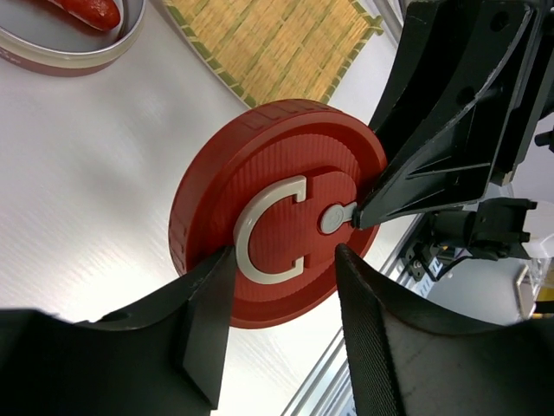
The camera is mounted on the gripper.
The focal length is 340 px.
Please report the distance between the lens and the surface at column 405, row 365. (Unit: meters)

0.057

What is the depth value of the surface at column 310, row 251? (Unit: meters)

0.173

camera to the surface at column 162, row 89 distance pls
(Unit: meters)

0.294

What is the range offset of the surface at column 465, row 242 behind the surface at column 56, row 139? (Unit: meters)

0.266

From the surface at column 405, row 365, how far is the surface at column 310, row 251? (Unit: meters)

0.116

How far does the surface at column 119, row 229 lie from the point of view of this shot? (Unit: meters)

0.280

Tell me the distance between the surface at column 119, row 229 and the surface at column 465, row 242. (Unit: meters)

0.480

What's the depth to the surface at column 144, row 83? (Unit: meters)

0.285

